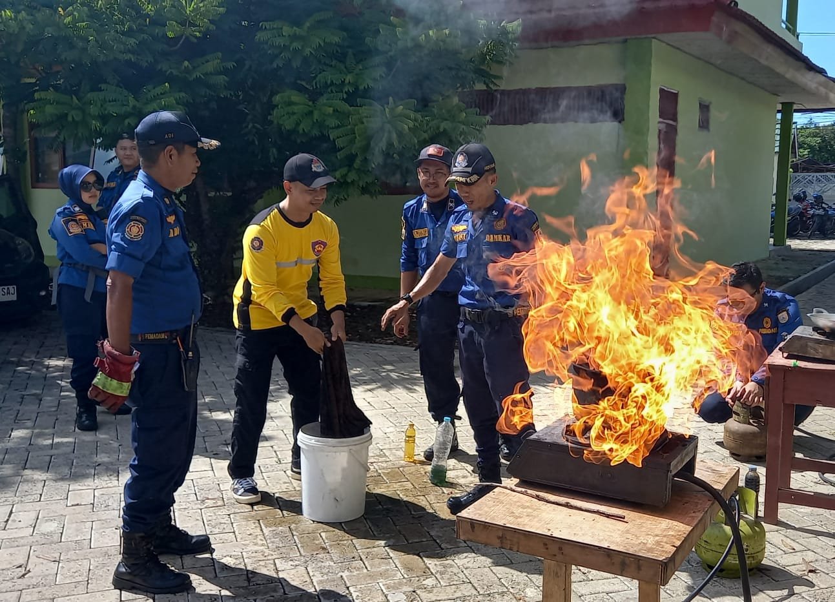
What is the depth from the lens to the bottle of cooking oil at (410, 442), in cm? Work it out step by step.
Opposite edges: (410, 422), (409, 462)
Actual size across the line of sight ≈ 27.8 cm
Size in the image = √((410 - 409)² + (462 - 422)²) = 40 px
Focal length ≈ 770 px
Depth = focal length × actual size / size in the image = 770 × 27.8 / 40 = 535.1 cm
